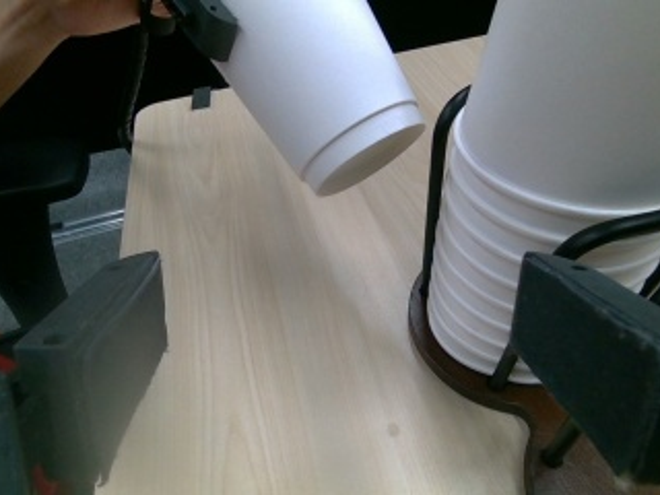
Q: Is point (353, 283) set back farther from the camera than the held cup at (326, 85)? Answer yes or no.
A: yes
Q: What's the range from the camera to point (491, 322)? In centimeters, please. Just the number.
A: 19.9
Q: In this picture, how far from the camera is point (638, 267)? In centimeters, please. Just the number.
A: 16.8
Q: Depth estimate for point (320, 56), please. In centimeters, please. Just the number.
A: 18.4
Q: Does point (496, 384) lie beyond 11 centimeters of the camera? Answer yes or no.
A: yes
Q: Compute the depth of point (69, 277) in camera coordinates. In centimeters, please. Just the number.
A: 115.5
